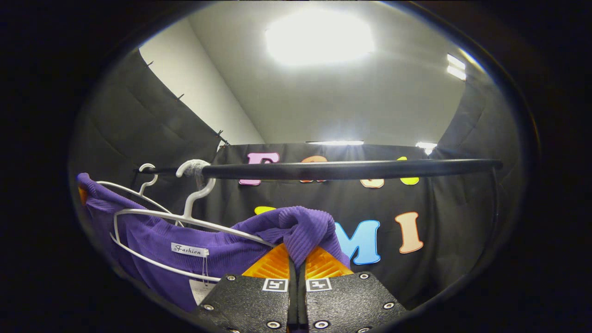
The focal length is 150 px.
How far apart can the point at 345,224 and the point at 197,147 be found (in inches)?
48.32

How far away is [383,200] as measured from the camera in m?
0.762

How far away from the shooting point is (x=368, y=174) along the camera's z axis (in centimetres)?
11.6

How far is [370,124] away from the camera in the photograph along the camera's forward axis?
7.295 ft

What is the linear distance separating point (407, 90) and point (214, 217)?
280.2cm

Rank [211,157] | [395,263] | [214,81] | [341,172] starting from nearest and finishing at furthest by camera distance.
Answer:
1. [341,172]
2. [395,263]
3. [211,157]
4. [214,81]

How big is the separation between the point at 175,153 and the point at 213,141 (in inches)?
17.65

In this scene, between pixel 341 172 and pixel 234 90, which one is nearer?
pixel 341 172

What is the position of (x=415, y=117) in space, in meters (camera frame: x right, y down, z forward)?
(2.048, -1.018, 1.791)

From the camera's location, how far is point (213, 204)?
2.892ft

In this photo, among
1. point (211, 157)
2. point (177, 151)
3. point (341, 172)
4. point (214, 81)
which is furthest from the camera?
point (214, 81)

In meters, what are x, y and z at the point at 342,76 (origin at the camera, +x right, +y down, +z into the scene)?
(0.595, -1.387, 1.519)

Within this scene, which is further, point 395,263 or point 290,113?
point 290,113

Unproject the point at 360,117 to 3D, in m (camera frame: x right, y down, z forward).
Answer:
(1.045, -0.976, 2.131)

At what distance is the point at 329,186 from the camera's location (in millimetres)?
873

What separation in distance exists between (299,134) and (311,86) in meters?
1.148

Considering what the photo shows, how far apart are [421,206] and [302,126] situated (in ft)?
7.484

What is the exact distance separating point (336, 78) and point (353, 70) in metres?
0.270

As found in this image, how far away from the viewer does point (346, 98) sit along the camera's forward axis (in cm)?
185.0

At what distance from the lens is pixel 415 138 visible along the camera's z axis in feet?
7.254

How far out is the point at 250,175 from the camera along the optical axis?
0.472 ft

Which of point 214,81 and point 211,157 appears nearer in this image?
point 211,157

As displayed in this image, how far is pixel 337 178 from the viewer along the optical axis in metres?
0.125
